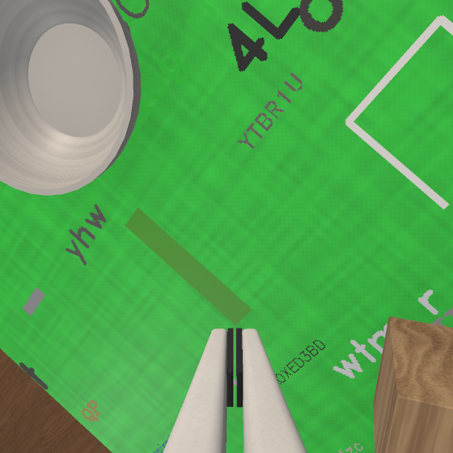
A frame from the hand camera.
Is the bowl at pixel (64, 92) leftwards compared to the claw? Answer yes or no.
Yes
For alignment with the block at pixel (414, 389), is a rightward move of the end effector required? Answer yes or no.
Yes
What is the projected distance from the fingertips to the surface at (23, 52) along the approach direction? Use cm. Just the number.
13.2
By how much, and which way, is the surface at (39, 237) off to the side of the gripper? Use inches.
left: 4.7
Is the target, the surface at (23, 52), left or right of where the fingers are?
left
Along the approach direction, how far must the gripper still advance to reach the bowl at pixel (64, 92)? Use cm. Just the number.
12.6
